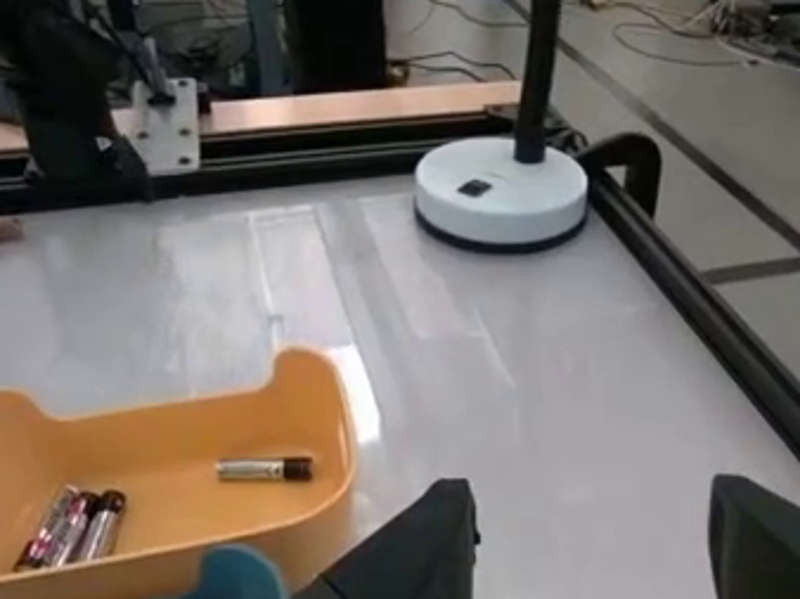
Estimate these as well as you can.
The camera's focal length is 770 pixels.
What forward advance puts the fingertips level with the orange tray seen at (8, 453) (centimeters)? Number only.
19.2

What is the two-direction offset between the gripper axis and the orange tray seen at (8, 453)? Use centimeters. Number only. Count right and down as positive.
[-22.4, 8.1]

